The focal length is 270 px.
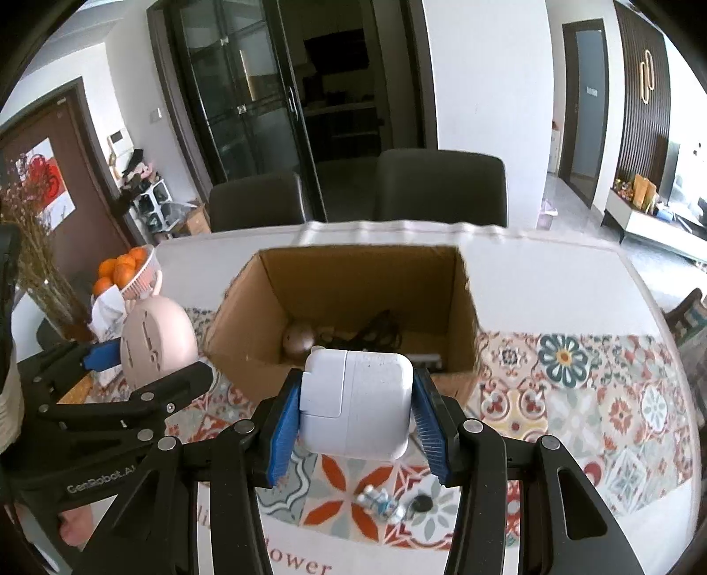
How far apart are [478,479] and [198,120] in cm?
203.9

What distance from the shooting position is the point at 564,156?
89.54 inches

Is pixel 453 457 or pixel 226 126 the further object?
pixel 226 126

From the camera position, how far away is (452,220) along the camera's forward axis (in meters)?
0.695

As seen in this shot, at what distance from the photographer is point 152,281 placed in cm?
58.4

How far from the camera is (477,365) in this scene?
170 mm

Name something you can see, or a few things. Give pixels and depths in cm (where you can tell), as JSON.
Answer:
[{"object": "black disc", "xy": [422, 502], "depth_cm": 22.3}, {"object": "brown ball", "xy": [298, 339], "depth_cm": 35.4}, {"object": "open cardboard box", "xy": [464, 310]}, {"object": "white power adapter", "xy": [358, 400], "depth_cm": 10.0}]

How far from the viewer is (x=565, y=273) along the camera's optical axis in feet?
1.357

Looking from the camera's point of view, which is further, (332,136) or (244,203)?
(332,136)

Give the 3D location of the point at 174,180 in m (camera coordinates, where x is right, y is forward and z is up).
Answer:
(-1.349, 1.518, 0.915)

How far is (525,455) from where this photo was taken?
62mm

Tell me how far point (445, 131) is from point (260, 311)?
4.065ft

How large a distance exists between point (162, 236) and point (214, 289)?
65.73 inches

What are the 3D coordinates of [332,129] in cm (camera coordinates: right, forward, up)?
(-30.5, 282.3, 212.9)

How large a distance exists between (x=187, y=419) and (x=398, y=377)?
38.2cm

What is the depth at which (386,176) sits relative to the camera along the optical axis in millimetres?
702

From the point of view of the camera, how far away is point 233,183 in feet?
2.355

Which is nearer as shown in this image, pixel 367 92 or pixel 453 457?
pixel 453 457
